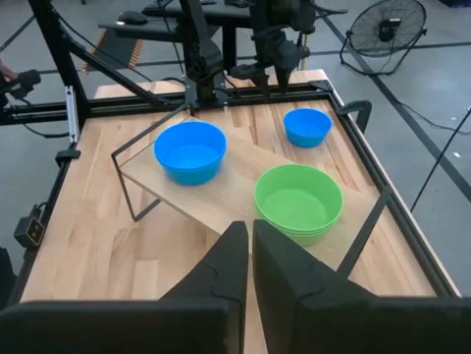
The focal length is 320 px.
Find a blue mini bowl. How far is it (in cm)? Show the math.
Position in the image: (306, 122)
Endpoints: (285, 127), (330, 127)
Size in pixels = 330 - 285 = 45 px
True size ≈ 11.2 cm
Distance = focal length * true size / size in pixels = 320 * 11.2 / 45 = 79.6 cm
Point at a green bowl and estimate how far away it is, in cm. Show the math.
Position in the image: (297, 192)
Endpoints: (255, 200), (342, 200)
Size in pixels = 342 - 255 = 87 px
True size ≈ 12.0 cm
Distance = focal length * true size / size in pixels = 320 * 12.0 / 87 = 44.1 cm
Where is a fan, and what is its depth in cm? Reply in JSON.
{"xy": [387, 30], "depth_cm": 255.7}
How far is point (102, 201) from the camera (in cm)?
71.2
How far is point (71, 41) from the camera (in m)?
0.790
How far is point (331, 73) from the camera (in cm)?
279.7
